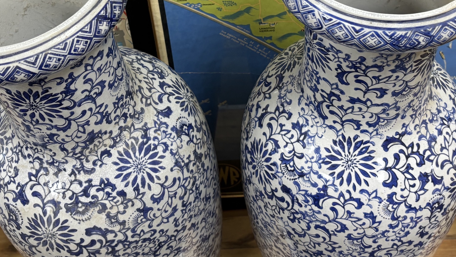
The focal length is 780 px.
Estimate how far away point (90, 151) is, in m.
1.188
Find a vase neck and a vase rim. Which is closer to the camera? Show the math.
Vase neck: pixel (72, 102), depth: about 111.0 cm
Vase rim: pixel (389, 17), depth: about 97.0 cm
Depths: 97.0 < 111.0
Closer to the camera: vase rim
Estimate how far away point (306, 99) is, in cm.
119.1
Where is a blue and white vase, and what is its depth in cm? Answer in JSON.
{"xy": [365, 92], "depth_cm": 110.7}
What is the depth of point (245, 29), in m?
1.512
